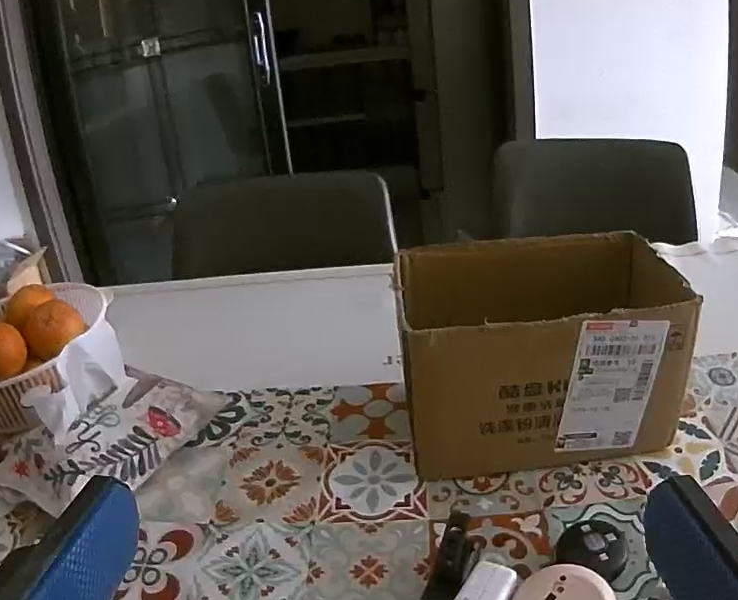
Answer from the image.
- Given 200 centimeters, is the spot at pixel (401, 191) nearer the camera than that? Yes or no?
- No.
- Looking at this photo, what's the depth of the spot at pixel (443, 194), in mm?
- Approx. 1943 millimeters.
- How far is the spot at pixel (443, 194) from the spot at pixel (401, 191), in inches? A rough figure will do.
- Approx. 46 inches.
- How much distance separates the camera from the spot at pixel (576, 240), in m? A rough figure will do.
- Approx. 0.55 meters.
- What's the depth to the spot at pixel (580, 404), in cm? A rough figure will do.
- Approx. 46 centimeters.
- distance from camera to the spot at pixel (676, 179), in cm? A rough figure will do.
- Approx. 99 centimeters.
